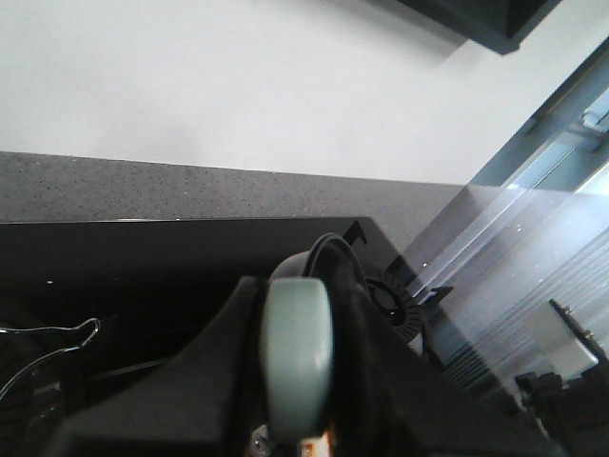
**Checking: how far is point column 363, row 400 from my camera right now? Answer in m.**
0.079 metres.

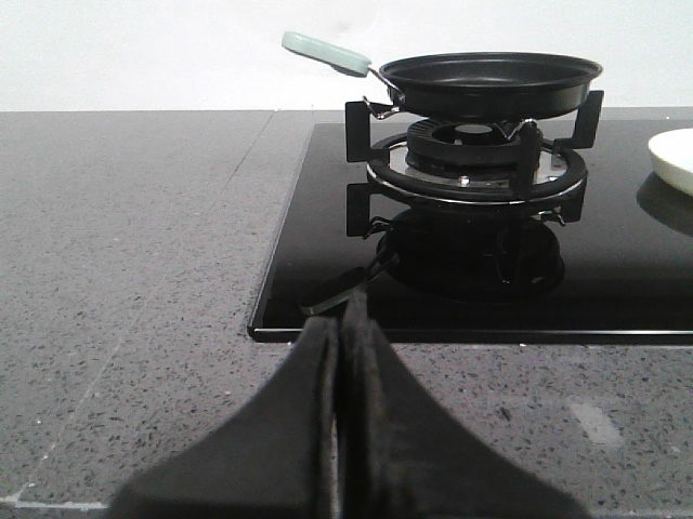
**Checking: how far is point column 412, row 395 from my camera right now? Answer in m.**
0.085 metres.

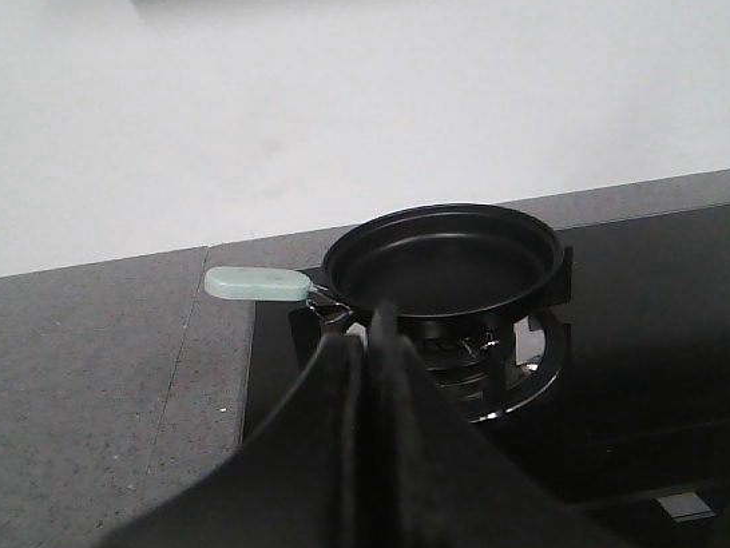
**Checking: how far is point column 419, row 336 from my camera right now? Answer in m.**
0.399 metres.

